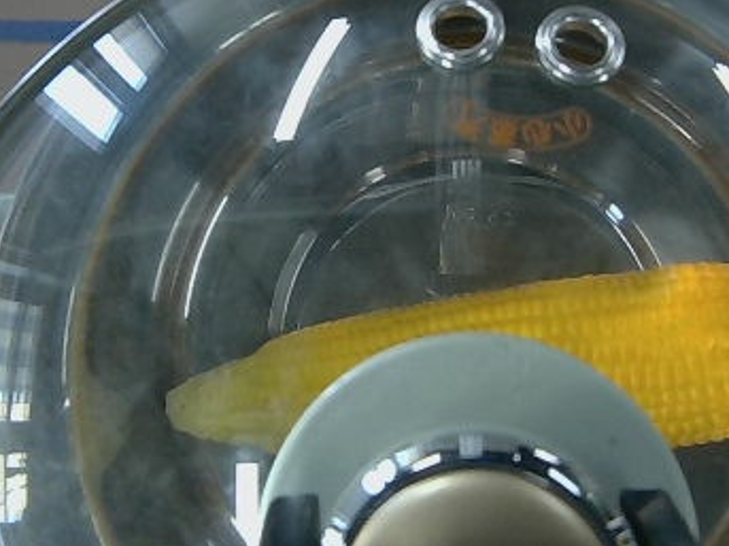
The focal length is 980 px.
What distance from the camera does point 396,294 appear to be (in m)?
0.283

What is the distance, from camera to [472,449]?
147mm

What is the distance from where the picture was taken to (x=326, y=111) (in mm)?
253

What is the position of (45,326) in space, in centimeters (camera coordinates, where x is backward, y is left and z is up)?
(-24.1, 7.6, -1.2)

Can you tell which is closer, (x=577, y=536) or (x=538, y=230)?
(x=577, y=536)

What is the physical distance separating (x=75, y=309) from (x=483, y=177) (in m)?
0.114

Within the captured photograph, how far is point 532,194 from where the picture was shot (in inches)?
10.95

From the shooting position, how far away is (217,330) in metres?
0.269

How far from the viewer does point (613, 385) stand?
0.166 metres

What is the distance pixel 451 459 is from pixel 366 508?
0.56 inches

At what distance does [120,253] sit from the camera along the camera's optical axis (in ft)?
0.815

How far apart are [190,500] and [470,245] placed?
0.338 feet

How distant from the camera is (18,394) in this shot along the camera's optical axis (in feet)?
0.786

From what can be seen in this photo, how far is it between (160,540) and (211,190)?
0.297 feet

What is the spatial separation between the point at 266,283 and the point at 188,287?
0.070ft

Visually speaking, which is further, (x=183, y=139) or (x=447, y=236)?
(x=447, y=236)

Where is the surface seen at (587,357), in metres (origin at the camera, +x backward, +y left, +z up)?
(-0.262, -0.059, -0.022)

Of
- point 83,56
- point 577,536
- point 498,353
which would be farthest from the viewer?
point 83,56

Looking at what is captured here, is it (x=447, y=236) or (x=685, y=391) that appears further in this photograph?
(x=447, y=236)

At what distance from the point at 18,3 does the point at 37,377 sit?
20.8 cm

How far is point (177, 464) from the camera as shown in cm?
26.4

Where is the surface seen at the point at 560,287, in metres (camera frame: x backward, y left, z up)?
(-0.278, -0.055, -0.004)

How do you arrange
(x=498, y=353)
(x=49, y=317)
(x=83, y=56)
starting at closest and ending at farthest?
(x=498, y=353), (x=83, y=56), (x=49, y=317)
